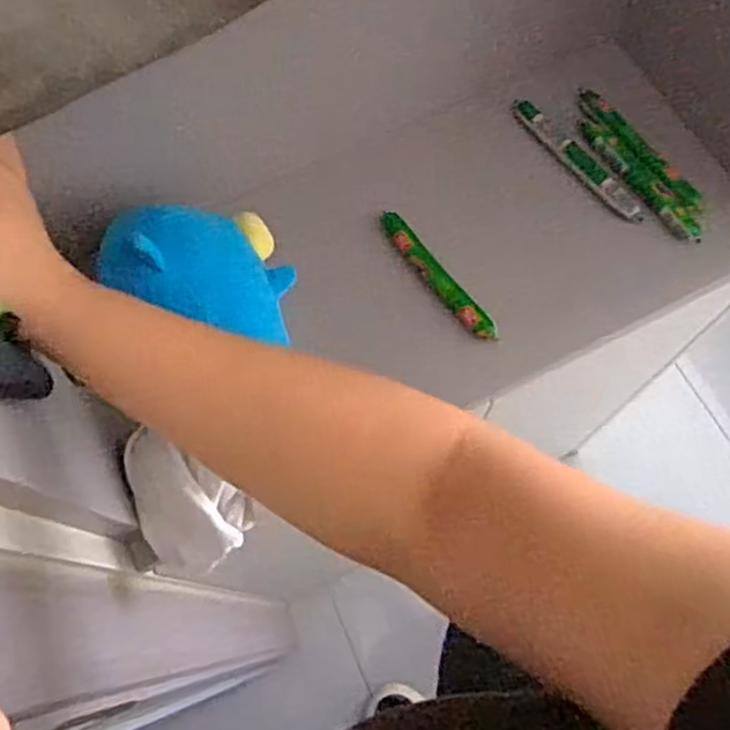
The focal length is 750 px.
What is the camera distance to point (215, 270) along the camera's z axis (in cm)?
51.9

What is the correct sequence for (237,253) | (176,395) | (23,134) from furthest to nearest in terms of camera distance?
(23,134) > (237,253) > (176,395)

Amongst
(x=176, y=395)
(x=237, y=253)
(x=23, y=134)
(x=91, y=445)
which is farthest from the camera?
(x=23, y=134)

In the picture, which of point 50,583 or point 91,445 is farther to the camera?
point 91,445

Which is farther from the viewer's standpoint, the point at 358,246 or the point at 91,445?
the point at 358,246

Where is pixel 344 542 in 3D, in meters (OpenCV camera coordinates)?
(-0.010, 0.080, 0.373)

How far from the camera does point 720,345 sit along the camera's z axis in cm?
193.1

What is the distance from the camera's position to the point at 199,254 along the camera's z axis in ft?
1.688

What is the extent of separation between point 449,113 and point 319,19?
14.4cm

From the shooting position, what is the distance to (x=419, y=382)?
2.273ft

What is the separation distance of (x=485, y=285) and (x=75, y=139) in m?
0.384

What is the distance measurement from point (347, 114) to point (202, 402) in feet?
1.275

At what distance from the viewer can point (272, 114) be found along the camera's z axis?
659 mm

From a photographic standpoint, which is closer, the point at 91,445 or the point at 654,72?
the point at 91,445

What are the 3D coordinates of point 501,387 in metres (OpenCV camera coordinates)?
(0.118, 0.013, 0.655)

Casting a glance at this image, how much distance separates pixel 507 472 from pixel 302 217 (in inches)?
16.77

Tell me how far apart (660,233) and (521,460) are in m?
0.383

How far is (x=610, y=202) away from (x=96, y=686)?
1.676 feet

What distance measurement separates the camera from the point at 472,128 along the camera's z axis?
2.120 feet

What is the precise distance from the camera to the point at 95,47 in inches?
12.73

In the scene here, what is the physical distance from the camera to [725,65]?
1.903 ft

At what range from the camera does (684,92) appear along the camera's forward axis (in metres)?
0.627

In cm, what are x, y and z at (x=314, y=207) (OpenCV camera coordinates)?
(-4.7, -15.3, 68.4)
